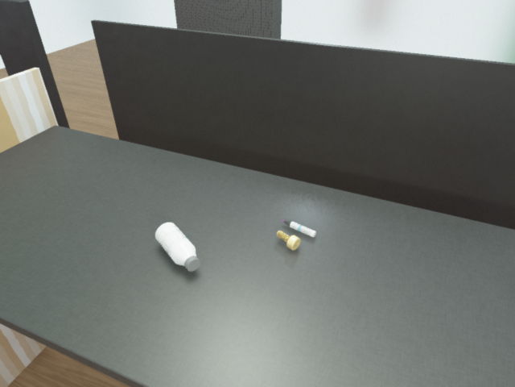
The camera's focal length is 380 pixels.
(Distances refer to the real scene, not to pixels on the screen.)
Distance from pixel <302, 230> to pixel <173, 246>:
29.9 centimeters
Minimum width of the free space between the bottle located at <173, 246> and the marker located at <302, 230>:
22.8 centimeters
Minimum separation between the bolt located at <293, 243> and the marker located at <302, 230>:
3.6 centimeters
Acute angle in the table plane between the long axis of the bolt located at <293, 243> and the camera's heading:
45 degrees
